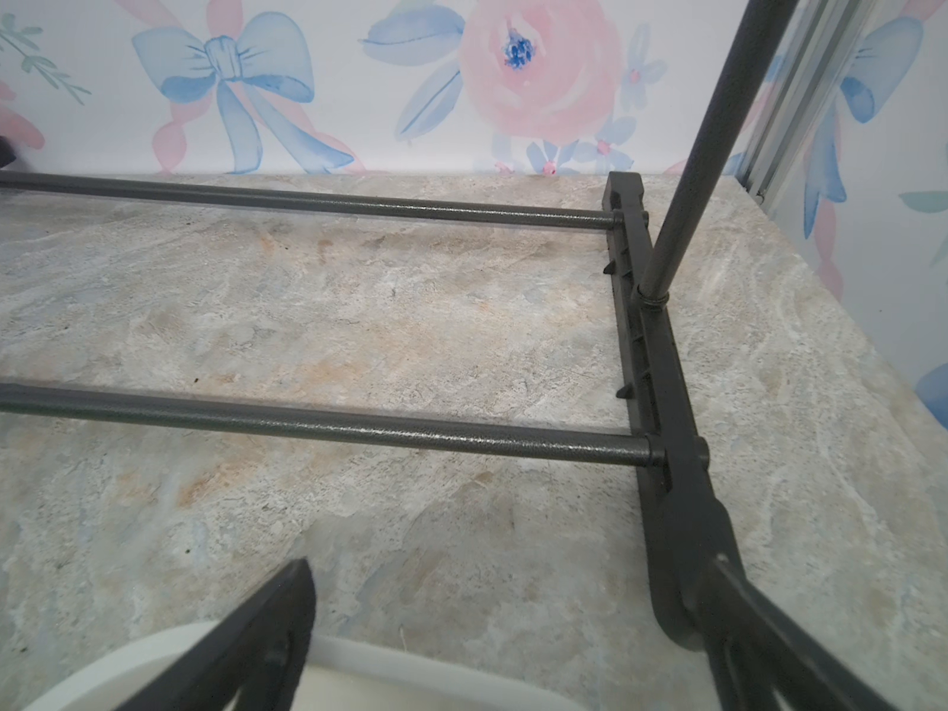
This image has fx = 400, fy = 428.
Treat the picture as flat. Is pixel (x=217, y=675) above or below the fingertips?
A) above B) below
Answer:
B) below
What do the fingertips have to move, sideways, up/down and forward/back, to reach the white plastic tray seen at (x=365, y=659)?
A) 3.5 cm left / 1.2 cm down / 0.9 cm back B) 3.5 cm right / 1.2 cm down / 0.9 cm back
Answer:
A) 3.5 cm left / 1.2 cm down / 0.9 cm back
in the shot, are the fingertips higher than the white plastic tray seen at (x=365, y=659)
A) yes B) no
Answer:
A) yes
